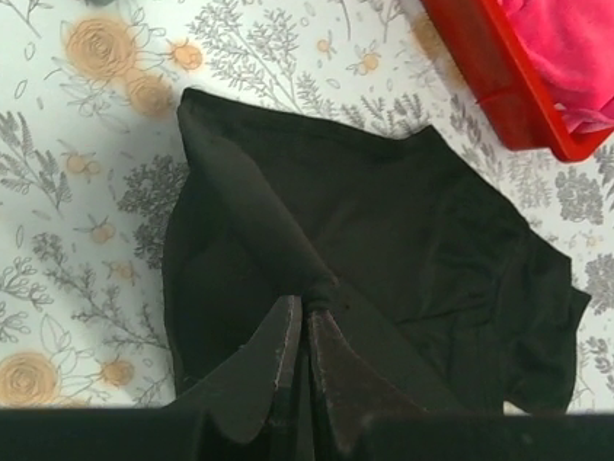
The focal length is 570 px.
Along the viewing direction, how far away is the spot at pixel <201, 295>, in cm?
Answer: ~36.0 cm.
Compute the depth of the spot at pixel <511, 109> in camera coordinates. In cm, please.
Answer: ~47.1 cm.
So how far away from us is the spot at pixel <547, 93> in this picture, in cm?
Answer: ~43.2 cm.
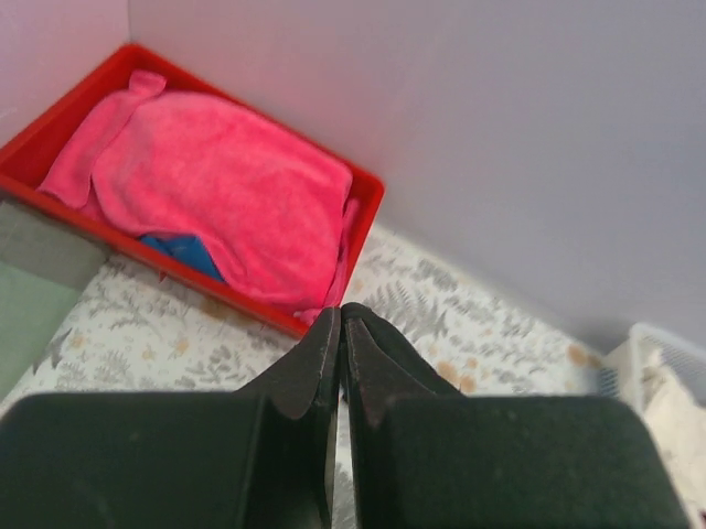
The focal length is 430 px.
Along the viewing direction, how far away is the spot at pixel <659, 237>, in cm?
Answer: ~59.9 cm.
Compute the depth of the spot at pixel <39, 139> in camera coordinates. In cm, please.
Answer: ~52.0 cm.
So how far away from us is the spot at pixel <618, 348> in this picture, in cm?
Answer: ~74.4 cm.
